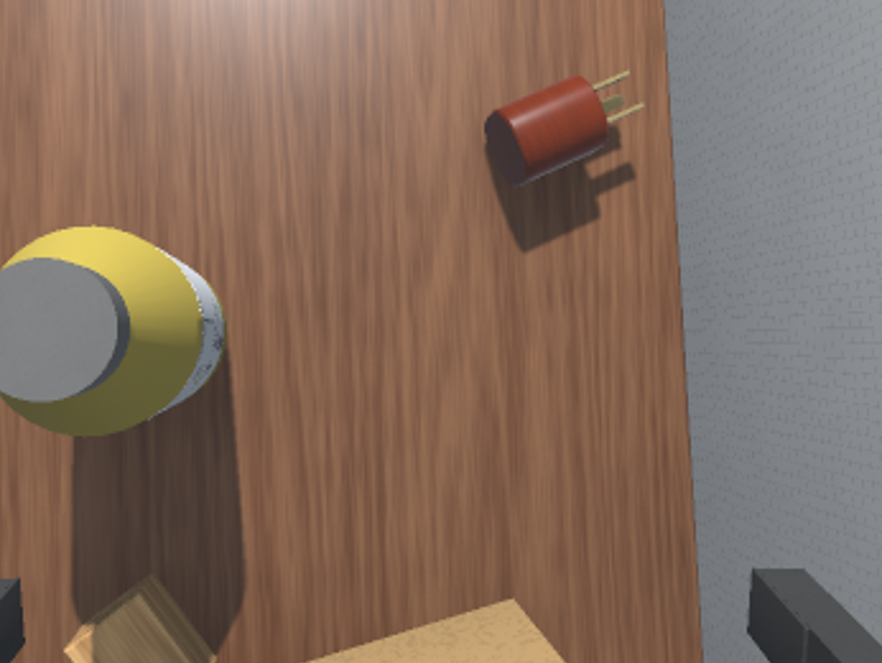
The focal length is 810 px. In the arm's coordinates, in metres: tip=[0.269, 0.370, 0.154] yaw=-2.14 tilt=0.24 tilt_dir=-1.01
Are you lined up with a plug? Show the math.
Plug: at (551, 128)
Where the gripper would land: (337, 444)
Gap right in the image ≈ 0.073 m
Gap up in the image ≈ 0.109 m
Image right, in the arm's axes = (cos(yaw), sin(yaw)) = (cos(-2.14), sin(-2.14)) = (-0.539, -0.842)
Image up, in the arm's axes = (-sin(yaw), cos(yaw)) = (0.842, -0.539)
Move = gap right × image right + gap up × image up = 0.073 × (-0.539, -0.842) + 0.109 × (0.842, -0.539) = (0.052, -0.120) m
New position = tip + move = (0.269, 0.370) + (0.052, -0.120) = (0.321, 0.250) m
Length of the move = √(0.052² + (-0.120)²) = 0.131 m
Lined up (within 0.02 m)? 0.131 ≥ 0.02, so no
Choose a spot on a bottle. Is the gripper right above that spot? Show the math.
Bottle: at (87, 332)
Where the gripper would land: (337, 444)
Gap right in the image ≈ -0.057 m
Gap up in the image ≈ 0.041 m
Image right, in the arm's axes = (cos(yaw), sin(yaw)) = (cos(-2.14), sin(-2.14)) = (-0.539, -0.842)
Image up, in the arm's axes = (-sin(yaw), cos(yaw)) = (0.842, -0.539)
Move = gap right × image right + gap up × image up = -0.057 × (-0.539, -0.842) + 0.041 × (0.842, -0.539) = (0.065, 0.026) m
New position = tip + move = (0.269, 0.370) + (0.065, 0.026) = (0.334, 0.396) m
Length of the move = √(0.065² + 0.026²) = 0.070 m
Lined up (within 0.02 m)? 0.070 ≥ 0.02, so no
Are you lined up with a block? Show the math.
Block: at (141, 659)
Where the gripper would land: (337, 444)
Gap right in the image ≈ -0.064 m
Gap up in the image ≈ -0.062 m
Image right, in the arm's axes = (cos(yaw), sin(yaw)) = (cos(-2.14), sin(-2.14)) = (-0.539, -0.842)
Image up, in the arm's axes = (-sin(yaw), cos(yaw)) = (0.842, -0.539)
Move = gap right × image right + gap up × image up = -0.064 × (-0.539, -0.842) + (-0.062) × (0.842, -0.539) = (-0.018, 0.087) m
New position = tip + move = (0.269, 0.370) + (-0.018, 0.087) = (0.251, 0.457) m
Length of the move = √((-0.018)² + 0.087²) = 0.089 m
Lined up (within 0.02 m)? 0.089 ≥ 0.02, so no
